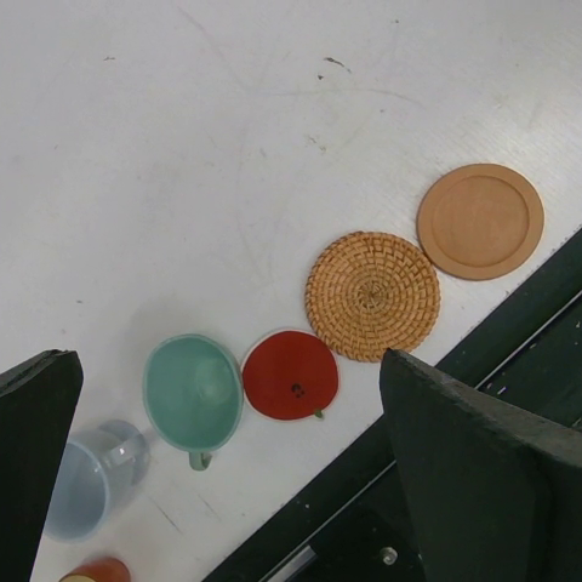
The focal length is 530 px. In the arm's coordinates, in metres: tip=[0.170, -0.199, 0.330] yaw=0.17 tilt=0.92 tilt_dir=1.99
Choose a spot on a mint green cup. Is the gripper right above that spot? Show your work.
Mint green cup: pixel (193, 391)
Spot straight below the gripper: (342, 320)
Error right in the picture: about -0.132 m
Error up in the picture: about -0.066 m
Picture right, in the arm's axes = (cos(yaw), sin(yaw)) = (cos(0.17), sin(0.17)) = (0.986, 0.169)
Picture up, in the arm's axes = (-sin(yaw), cos(yaw)) = (-0.169, 0.986)
Move = error right * picture right + error up * picture up = -0.132 * (0.986, 0.169) + (-0.066) * (-0.169, 0.986) = (-0.119, -0.087) m
Target = tip + move = (0.170, -0.199) + (-0.119, -0.087) = (0.051, -0.286) m
Length of the move = sqrt((-0.119)^2 + (-0.087)^2) = 0.147 m
Lined up (within 0.02 m)? 0.147 >= 0.02, so no
